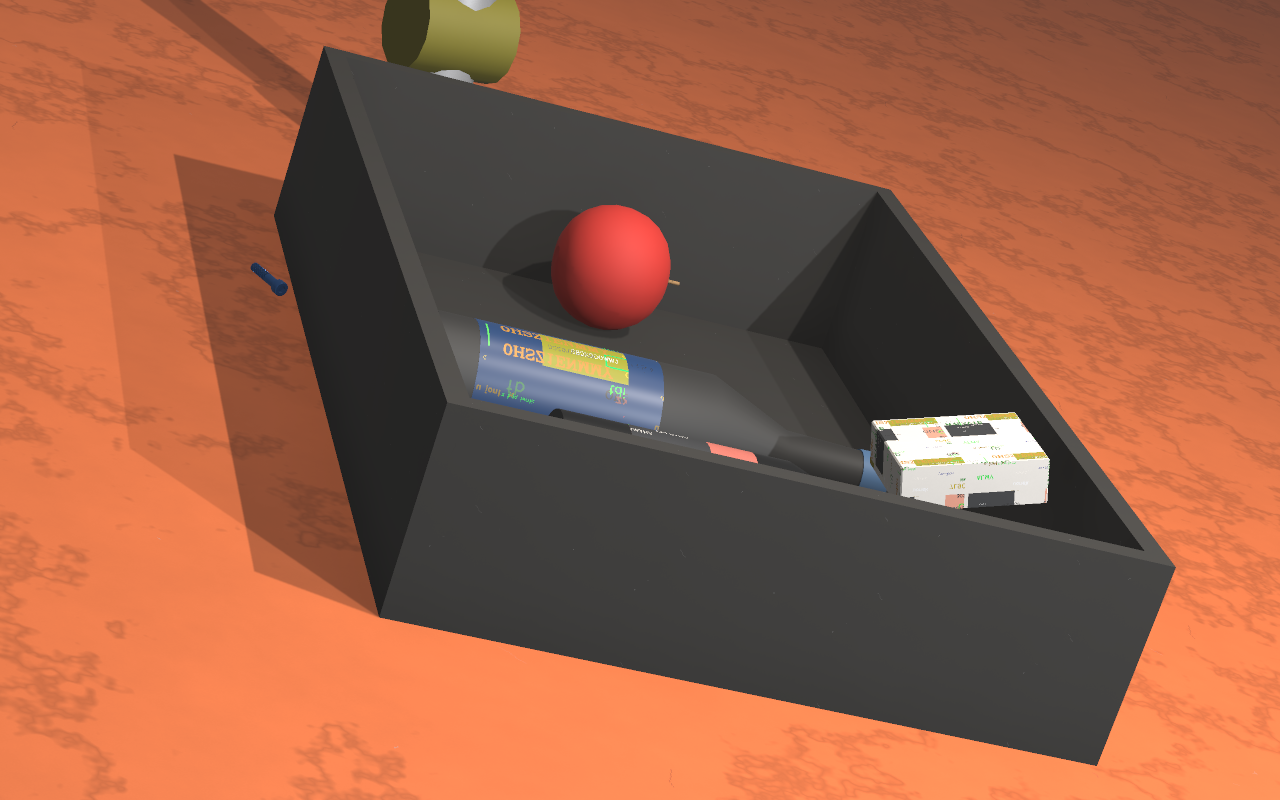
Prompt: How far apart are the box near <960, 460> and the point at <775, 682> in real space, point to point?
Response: about 0.6 ft

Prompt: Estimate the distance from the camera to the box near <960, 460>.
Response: about 6.2 ft

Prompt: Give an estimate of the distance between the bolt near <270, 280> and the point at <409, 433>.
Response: about 1.3 ft

